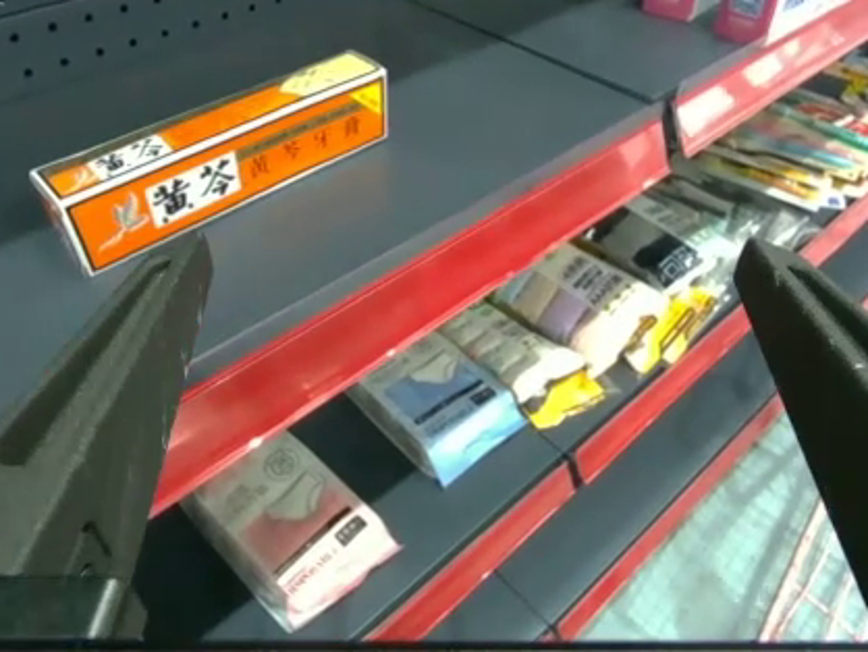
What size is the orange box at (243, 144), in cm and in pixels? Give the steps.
Physical size ≈ 18.8 cm
Opposite edges: (57, 225), (387, 83)
Size in pixels = √((387 − 57)² + (225 − 83)²) = 359 px
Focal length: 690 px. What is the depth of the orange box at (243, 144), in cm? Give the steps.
Depth = focal length × physical size ÷ size in pixels = 690 × 18.8 ÷ 359 = 36.1 cm
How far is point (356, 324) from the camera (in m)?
0.327
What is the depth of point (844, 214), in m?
1.044
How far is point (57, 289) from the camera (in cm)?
32.7
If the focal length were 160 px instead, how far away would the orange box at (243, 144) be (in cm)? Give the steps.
Depth = focal length × physical size ÷ size in pixels = 160 × 18.8 ÷ 359 = 8.4 cm
